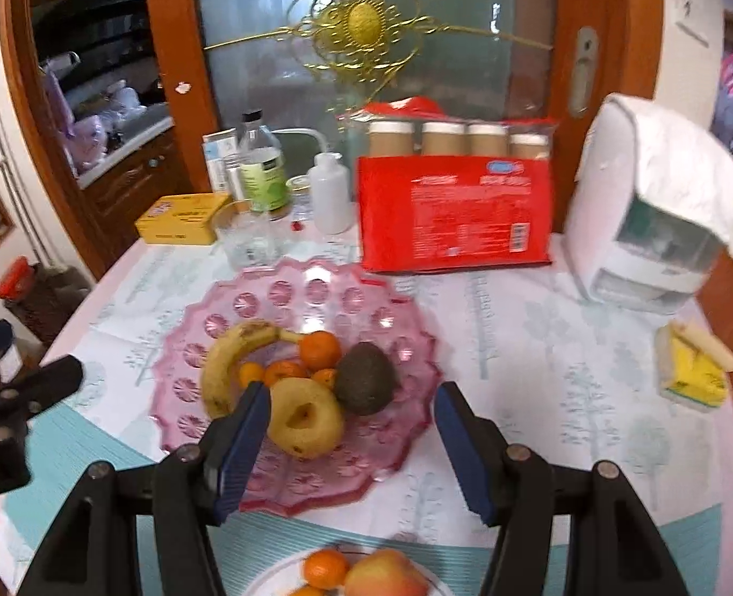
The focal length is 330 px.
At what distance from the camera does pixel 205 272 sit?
0.470 m

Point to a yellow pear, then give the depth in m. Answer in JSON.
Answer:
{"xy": [306, 418], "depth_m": 0.254}

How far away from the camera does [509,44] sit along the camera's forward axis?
1.204 feet

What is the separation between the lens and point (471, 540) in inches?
8.88

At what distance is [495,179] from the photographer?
1.245ft

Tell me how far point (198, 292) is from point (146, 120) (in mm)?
1382

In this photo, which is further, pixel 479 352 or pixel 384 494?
pixel 479 352

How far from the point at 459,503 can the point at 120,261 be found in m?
0.671

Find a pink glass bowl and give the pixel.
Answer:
(297, 275)

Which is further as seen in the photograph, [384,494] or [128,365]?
[128,365]

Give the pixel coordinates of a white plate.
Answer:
[265, 587]

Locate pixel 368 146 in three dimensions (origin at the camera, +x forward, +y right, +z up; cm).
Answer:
(37.7, 0.4, 18.7)

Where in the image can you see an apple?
[386,587]

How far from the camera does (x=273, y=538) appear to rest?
22.9 centimetres

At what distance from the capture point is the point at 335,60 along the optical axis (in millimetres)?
437

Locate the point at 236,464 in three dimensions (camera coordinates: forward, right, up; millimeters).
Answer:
(76, -35, -45)

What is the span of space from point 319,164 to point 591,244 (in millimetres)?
414

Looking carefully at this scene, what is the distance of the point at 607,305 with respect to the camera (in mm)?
408

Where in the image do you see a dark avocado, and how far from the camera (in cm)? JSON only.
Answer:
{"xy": [365, 378], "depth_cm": 26.7}

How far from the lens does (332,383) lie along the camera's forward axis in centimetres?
28.3

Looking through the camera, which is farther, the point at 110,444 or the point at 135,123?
the point at 135,123

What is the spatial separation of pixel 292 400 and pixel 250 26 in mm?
598

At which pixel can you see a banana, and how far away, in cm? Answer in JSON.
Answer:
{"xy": [228, 361], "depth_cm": 30.2}
